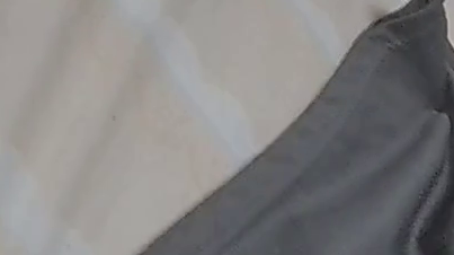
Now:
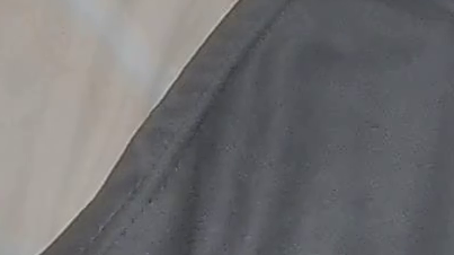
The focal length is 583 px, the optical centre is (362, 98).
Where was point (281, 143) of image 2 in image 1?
out of view
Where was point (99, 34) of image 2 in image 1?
out of view
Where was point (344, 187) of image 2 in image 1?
out of view
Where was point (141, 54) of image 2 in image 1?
[32, 216]
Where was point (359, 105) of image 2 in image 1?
out of view
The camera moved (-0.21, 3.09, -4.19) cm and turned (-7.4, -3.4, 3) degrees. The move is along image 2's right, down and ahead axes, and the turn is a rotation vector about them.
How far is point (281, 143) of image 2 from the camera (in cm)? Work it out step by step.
In image 1: out of view, so can't triangulate
Depth by eye ≈ 20.0 cm
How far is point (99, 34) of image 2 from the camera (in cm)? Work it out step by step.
In image 1: out of view, so can't triangulate
Depth by eye ≈ 18.0 cm
